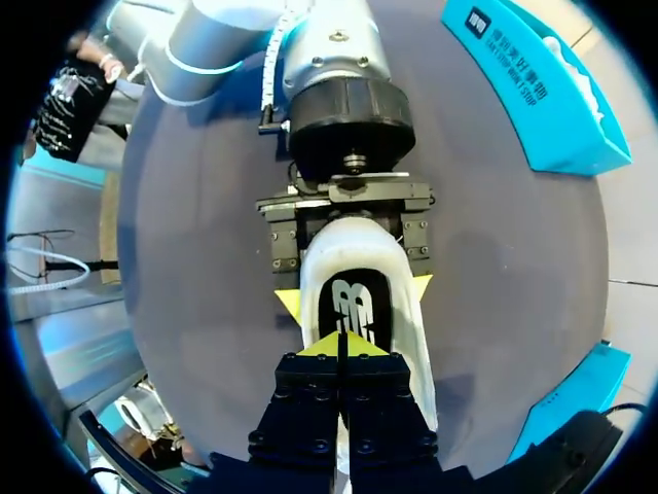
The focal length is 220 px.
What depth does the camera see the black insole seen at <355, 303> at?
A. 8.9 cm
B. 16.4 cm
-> B
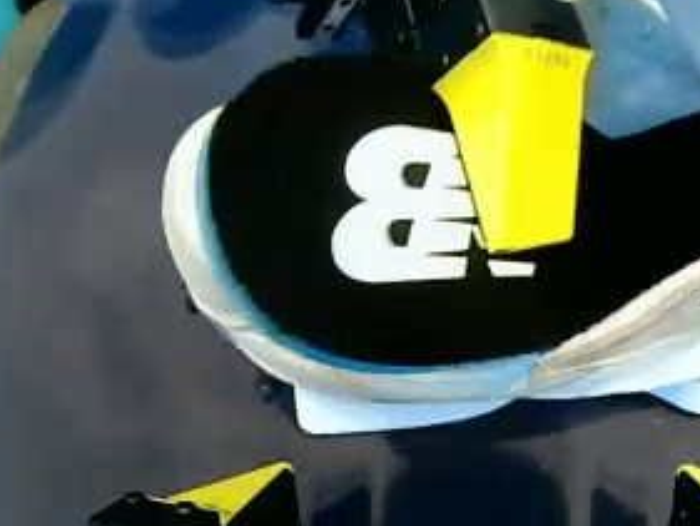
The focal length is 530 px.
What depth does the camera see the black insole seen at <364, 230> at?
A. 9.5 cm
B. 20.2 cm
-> A
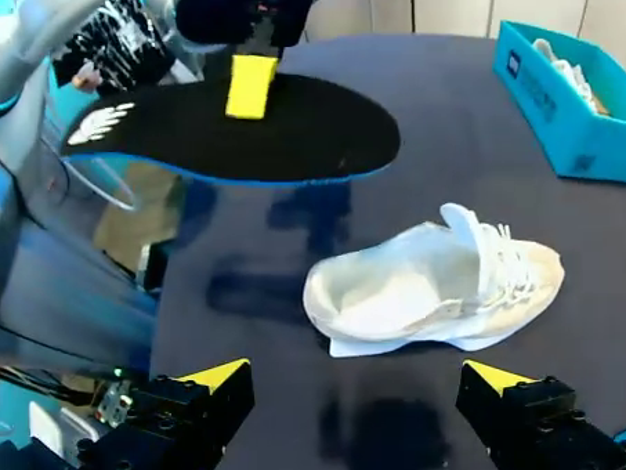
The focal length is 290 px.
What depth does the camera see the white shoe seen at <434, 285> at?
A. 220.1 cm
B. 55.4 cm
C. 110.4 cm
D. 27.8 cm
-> D
